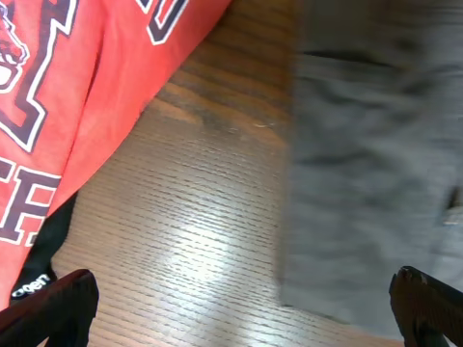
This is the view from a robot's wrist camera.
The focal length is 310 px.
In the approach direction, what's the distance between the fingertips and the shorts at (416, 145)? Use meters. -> Around 0.116 m to go.
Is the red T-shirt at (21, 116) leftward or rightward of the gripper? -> It's left for the red T-shirt at (21, 116).
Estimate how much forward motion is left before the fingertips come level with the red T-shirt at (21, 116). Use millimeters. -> 113 mm or so.
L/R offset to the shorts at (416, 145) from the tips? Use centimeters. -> Best guess: 11.0 cm right.
